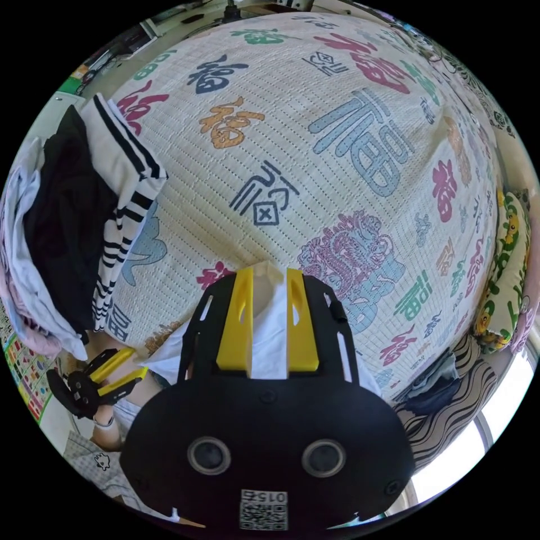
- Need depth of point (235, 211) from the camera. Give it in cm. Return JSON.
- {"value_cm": 17.7}
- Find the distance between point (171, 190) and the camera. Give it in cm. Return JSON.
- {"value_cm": 16.1}
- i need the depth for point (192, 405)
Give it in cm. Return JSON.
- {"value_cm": 4.0}
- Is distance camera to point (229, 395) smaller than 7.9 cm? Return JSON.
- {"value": true}
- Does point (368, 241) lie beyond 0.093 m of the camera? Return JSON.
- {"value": true}
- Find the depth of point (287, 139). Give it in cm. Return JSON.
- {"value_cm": 15.1}
